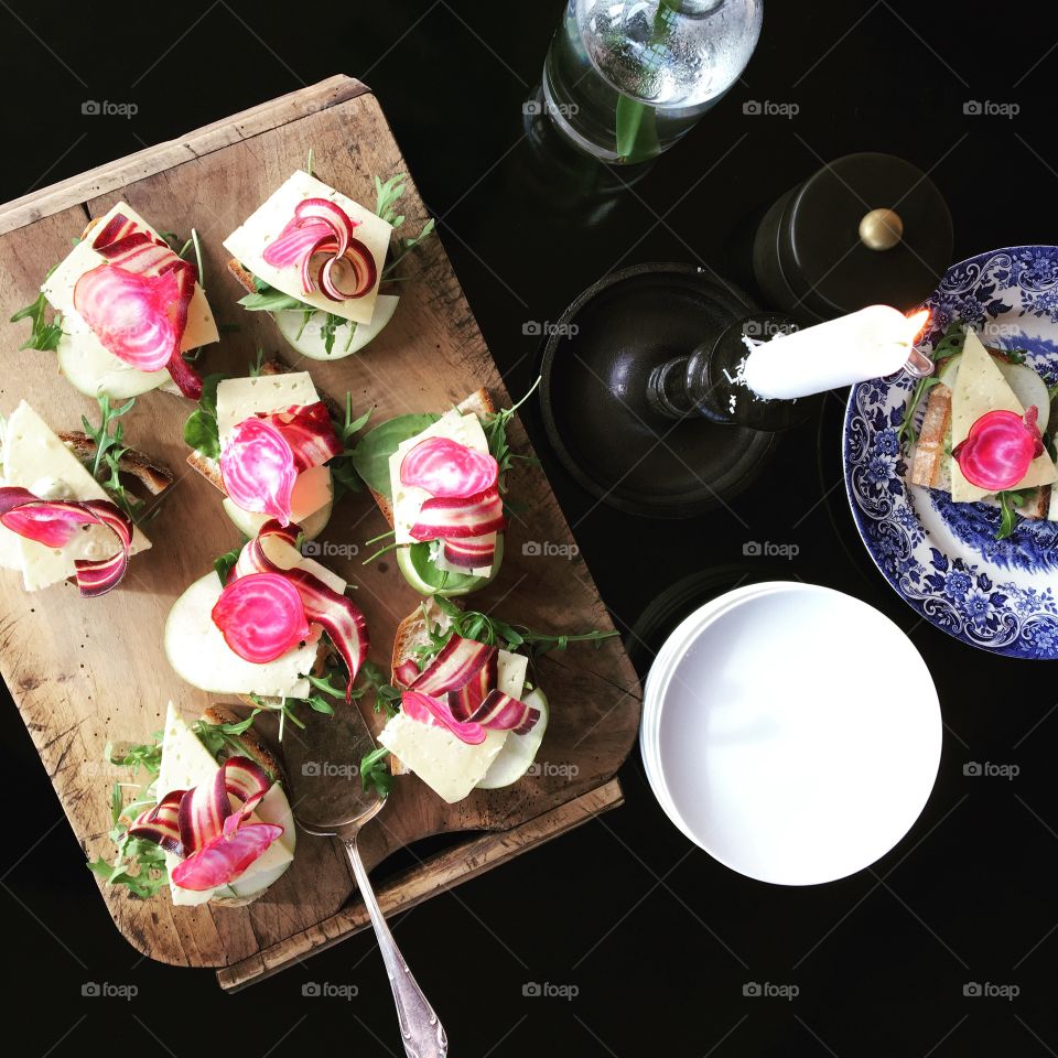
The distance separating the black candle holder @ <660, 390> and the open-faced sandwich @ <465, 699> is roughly 7.6 inches.
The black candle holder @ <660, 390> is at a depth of 27.4 inches.
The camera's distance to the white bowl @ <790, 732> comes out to 26.8 inches.
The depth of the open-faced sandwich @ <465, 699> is 25.0 inches.
